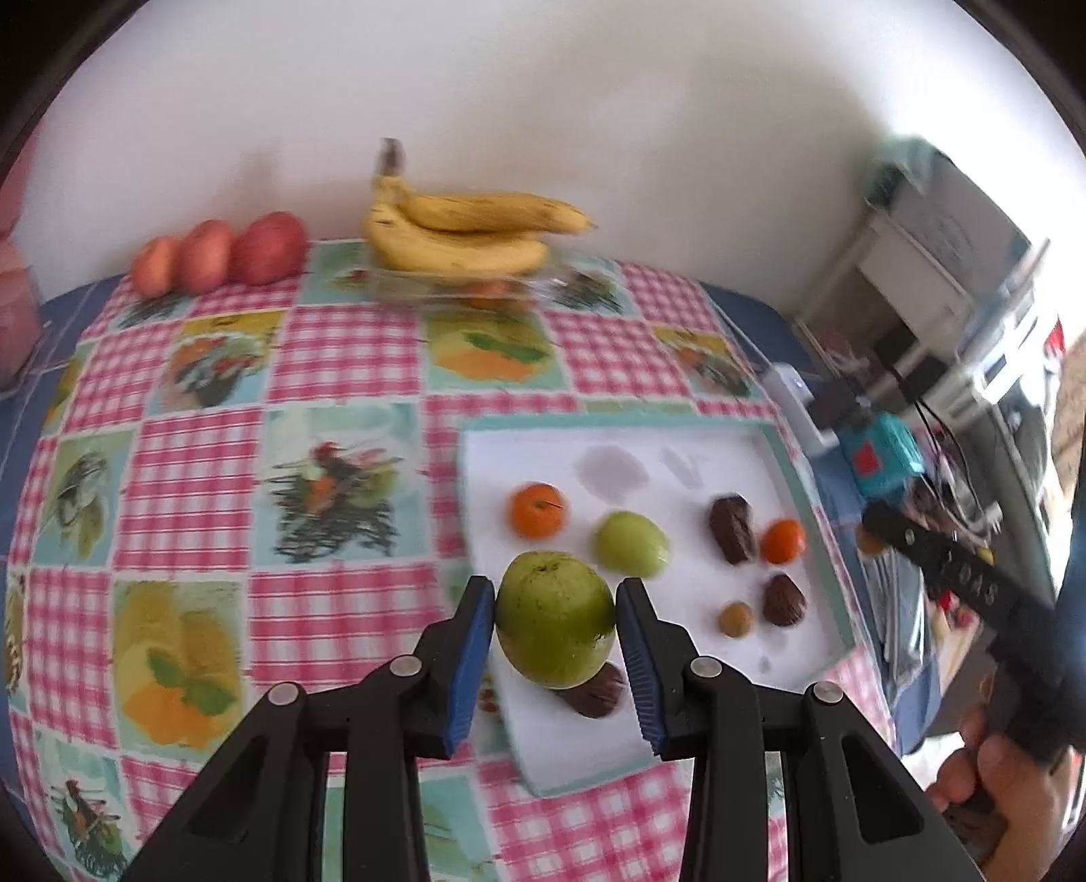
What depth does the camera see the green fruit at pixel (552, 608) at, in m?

About 0.107 m.

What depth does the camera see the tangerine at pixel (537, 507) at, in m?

About 0.249 m.

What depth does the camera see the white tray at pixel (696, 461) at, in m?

About 0.345 m.

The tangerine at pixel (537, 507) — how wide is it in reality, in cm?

About 3.4 cm.

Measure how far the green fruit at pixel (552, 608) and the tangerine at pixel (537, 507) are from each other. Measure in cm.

About 14.3 cm.

